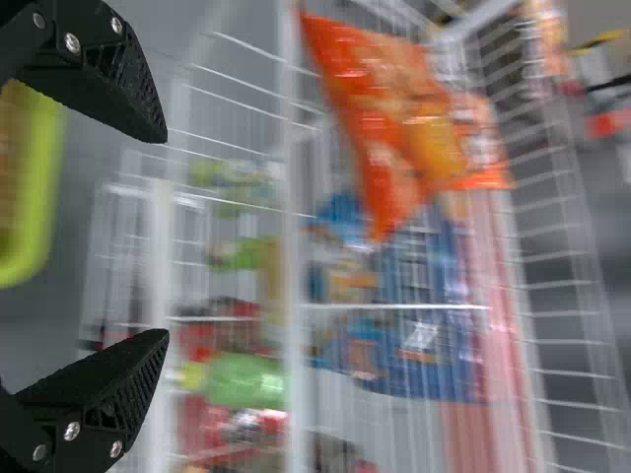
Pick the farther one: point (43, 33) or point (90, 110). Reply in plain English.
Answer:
Depth comparison of point (43, 33) and point (90, 110): the farther is point (90, 110).
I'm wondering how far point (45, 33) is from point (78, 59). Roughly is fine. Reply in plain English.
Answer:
Point (45, 33) lies at a distance from point (78, 59) of about 13 millimeters.
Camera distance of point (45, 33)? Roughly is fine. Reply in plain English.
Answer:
Judging by eye, point (45, 33) is 96 millimeters from the camera.
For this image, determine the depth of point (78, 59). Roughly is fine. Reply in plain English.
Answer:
The depth at point (78, 59) is 109 millimeters.
